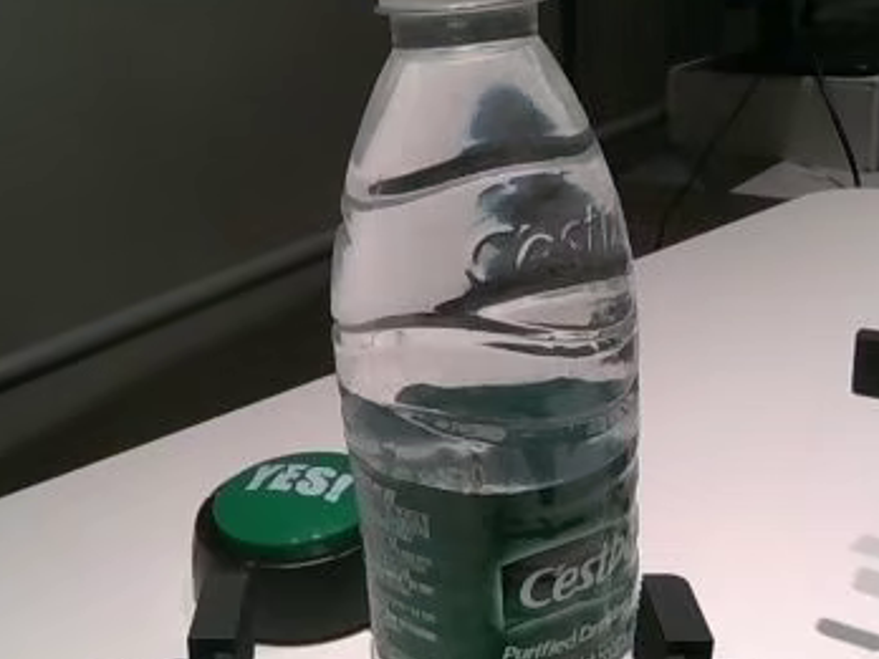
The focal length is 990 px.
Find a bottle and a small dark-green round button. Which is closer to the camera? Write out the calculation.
Bottle: at (483, 258), depth ~ 18.5 cm
Small dark-green round button: at (281, 523), depth ~ 34.6 cm
Compare the depths: 18.5 < 34.6
Closer: bottle
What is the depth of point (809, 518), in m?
0.38
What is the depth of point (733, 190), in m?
1.10
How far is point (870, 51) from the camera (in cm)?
109.5
